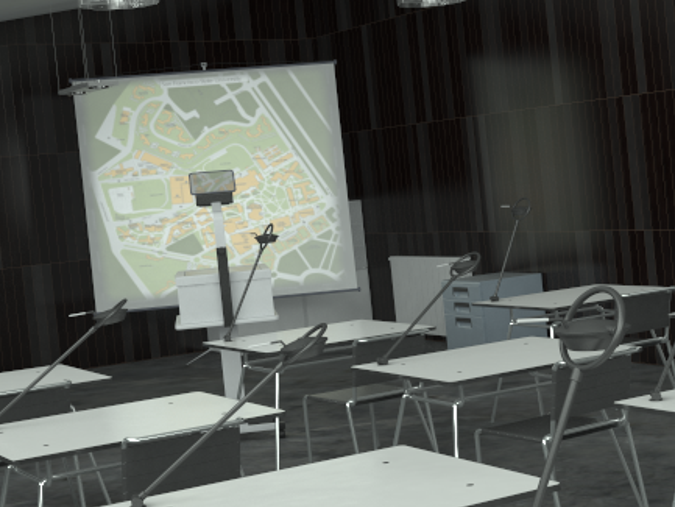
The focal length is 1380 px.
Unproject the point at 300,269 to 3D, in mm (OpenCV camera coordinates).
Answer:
(-287, 118, 10738)

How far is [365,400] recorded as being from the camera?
20.0ft

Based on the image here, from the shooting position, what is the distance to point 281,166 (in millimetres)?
10712

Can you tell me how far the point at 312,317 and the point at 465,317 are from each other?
222 centimetres

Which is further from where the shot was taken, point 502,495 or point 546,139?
point 546,139

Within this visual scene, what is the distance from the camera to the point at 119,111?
1059 cm

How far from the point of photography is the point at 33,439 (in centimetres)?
441

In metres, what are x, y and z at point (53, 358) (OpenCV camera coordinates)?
(-2.26, 0.83, 11.17)

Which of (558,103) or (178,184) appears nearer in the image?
(558,103)

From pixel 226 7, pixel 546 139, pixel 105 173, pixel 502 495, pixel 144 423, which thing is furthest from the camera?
pixel 226 7

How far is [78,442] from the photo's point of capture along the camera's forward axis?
429cm

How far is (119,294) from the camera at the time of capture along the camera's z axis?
1061 cm

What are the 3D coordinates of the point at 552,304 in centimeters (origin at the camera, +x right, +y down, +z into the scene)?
(110, 26, 701)

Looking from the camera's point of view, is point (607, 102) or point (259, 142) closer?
point (607, 102)

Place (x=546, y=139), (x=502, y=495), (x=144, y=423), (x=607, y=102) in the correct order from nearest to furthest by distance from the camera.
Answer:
(x=502, y=495) → (x=144, y=423) → (x=607, y=102) → (x=546, y=139)

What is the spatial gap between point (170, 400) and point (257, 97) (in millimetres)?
5970

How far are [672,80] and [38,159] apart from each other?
5181 millimetres

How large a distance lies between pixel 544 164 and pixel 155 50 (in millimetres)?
3715

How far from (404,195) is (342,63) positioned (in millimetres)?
1420

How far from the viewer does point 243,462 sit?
702cm

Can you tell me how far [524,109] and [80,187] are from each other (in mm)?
3750

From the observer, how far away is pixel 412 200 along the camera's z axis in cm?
1119

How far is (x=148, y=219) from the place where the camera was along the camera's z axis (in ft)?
34.9
